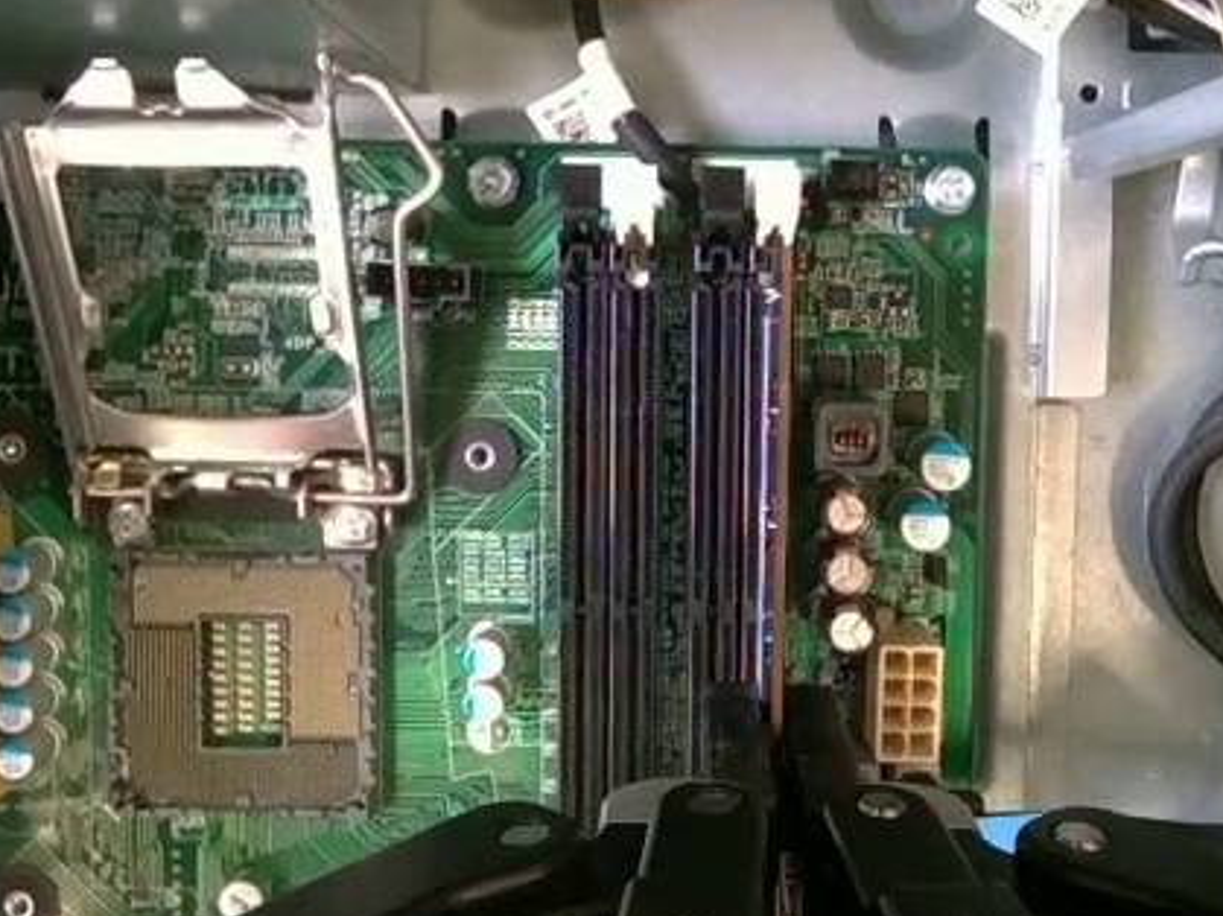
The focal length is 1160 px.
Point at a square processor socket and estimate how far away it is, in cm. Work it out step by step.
Location: (246, 654)
Opposite edges: (124, 682), (372, 682)
Apparent size = 372 − 124 = 248 px
True size ≈ 4.0 cm
Depth = focal length × true size ÷ apparent size = 1160 × 4.0 ÷ 248 = 18.7 cm
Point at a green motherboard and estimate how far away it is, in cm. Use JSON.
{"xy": [53, 745], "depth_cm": 18.5}
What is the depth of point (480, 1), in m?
0.190
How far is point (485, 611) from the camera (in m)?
0.186
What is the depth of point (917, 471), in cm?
17.9
